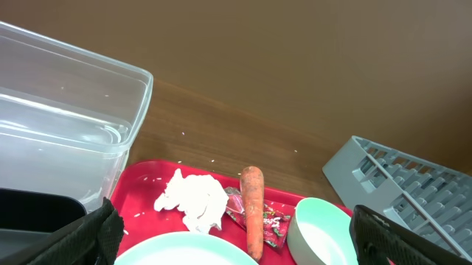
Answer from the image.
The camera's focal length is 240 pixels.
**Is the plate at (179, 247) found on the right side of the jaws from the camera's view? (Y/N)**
N

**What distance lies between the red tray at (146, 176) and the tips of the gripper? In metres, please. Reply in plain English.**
The red tray at (146, 176) lies roughly 0.250 m from the fingertips.

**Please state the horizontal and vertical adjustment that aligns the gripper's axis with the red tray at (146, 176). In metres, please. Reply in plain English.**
The alignment correction needed for the red tray at (146, 176) in the gripper frame is 0.119 m to the left and 0.117 m down.

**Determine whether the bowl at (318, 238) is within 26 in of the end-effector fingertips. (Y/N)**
Y

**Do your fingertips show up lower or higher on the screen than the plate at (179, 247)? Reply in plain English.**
In the image, the fingertips appear higher than the plate at (179, 247).

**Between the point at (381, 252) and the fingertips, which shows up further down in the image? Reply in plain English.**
The point at (381, 252) is further down in the image.

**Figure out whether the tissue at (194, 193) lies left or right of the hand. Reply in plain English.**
Relative to my fingers, the tissue at (194, 193) is on my left.

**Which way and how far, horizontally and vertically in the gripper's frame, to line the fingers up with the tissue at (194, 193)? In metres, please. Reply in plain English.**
Aligning the claw with the tissue at (194, 193) in the gripper's frame takes 0.050 m to the left and 0.120 m down.

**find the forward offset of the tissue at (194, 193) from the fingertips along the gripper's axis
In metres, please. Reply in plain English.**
The approach depth from the fingertips to the tissue at (194, 193) is about 0.154 m.

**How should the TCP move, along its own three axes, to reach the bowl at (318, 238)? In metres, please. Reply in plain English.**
The hand-frame displacement from the fingertips to the bowl at (318, 238) is 0.123 m to the right, 0.224 m down and 0.179 m forward.

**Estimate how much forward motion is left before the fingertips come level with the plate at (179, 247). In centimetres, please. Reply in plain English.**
Looking down the gripper's axis, the fingertips are behind the plate at (179, 247) by 9.7 cm.

